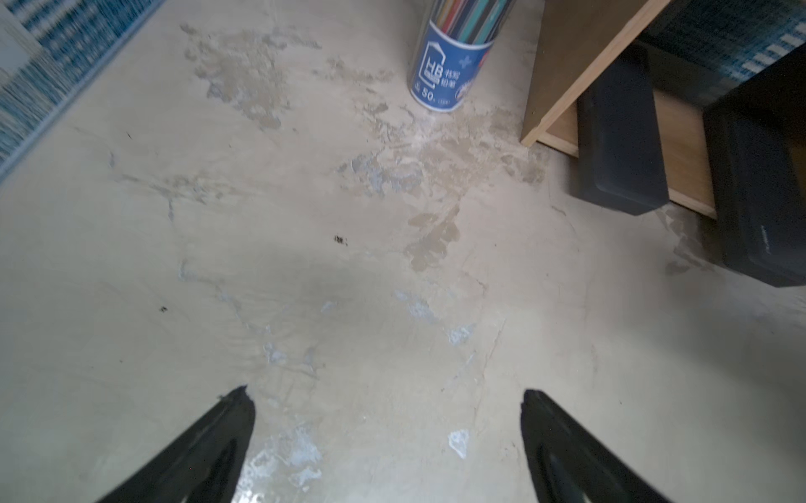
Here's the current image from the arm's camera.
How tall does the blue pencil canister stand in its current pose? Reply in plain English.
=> Its top is 0.067 metres up.
